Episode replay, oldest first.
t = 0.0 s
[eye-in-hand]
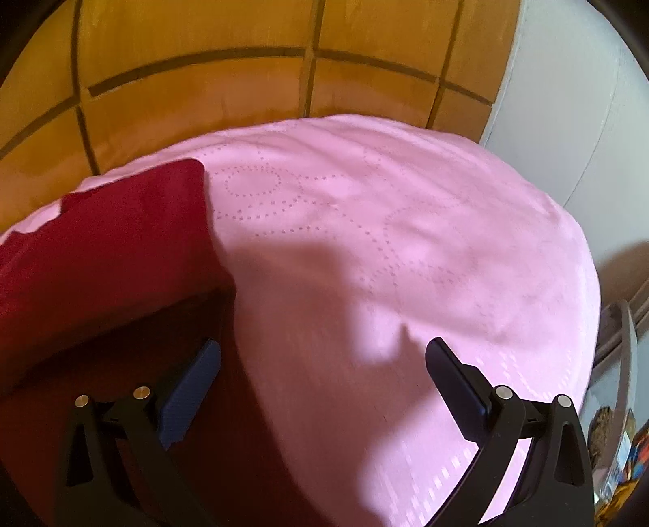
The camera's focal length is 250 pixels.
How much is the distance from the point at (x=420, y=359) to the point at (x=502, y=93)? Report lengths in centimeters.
92.1 cm
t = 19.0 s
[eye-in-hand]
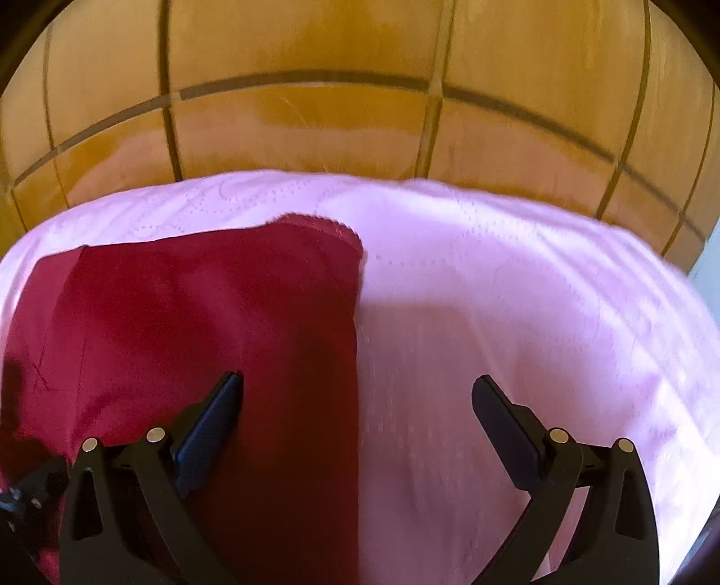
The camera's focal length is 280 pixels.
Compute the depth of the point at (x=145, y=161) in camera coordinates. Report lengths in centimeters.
34.3 cm
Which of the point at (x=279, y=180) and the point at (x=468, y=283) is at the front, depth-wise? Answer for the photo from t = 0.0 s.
the point at (x=468, y=283)
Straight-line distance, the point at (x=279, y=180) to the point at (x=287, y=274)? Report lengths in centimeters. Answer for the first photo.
11.9 cm
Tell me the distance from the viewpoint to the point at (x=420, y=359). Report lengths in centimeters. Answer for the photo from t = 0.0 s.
13.1 cm
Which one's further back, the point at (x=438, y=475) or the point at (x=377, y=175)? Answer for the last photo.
the point at (x=377, y=175)
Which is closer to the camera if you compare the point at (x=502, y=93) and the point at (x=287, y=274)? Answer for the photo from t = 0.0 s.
the point at (x=287, y=274)
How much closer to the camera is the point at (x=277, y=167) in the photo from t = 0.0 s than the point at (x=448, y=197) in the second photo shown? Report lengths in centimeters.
4.1 cm
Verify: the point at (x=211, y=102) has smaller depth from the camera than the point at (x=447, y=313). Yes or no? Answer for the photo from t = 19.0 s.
no
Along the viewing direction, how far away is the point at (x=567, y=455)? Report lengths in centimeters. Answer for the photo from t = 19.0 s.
5.6 cm
